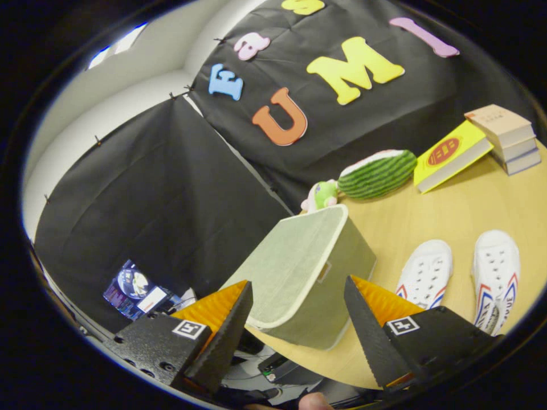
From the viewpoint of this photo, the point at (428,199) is 369 mm away.
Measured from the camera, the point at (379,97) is 518 mm away.
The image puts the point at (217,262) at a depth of 1031 mm.
